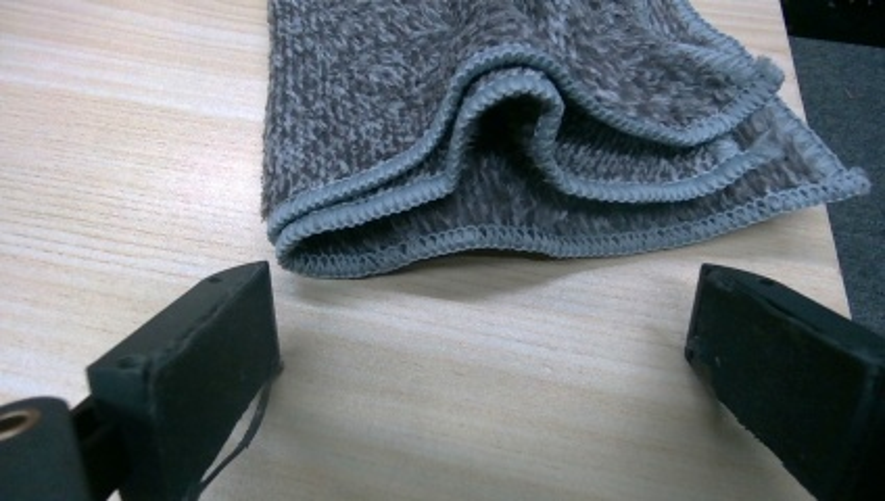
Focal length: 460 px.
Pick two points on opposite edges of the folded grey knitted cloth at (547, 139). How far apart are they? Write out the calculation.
Actual span ≈ 13.4 cm
Edges: (264, 139), (819, 139)
Apparent span = 819 - 264 = 555 px
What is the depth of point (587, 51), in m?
0.110
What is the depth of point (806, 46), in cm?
106.8
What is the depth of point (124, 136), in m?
0.128
